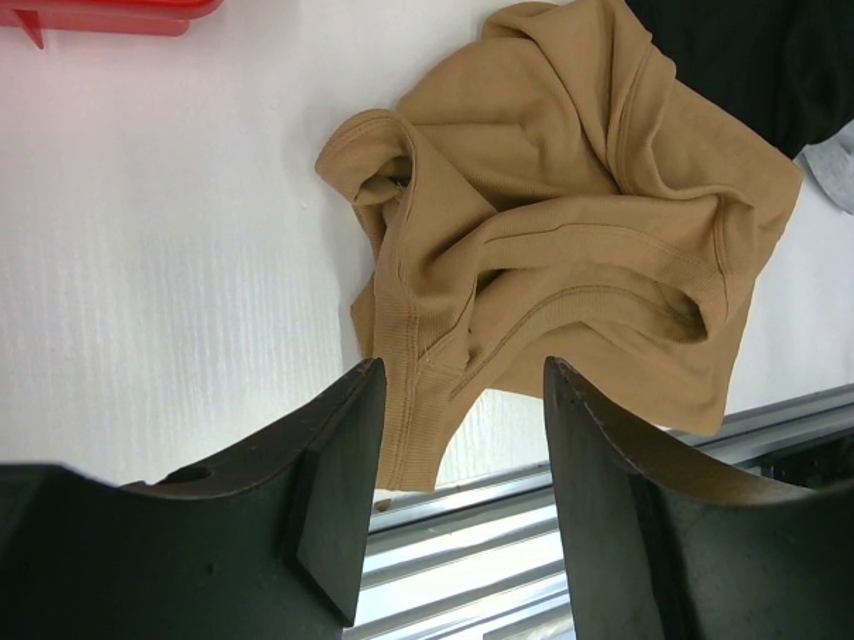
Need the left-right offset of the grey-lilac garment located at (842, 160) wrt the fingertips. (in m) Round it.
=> 0.30 metres to the right to line up with the grey-lilac garment located at (842, 160).
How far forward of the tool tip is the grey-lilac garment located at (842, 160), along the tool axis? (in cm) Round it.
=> Looks like 28 centimetres.
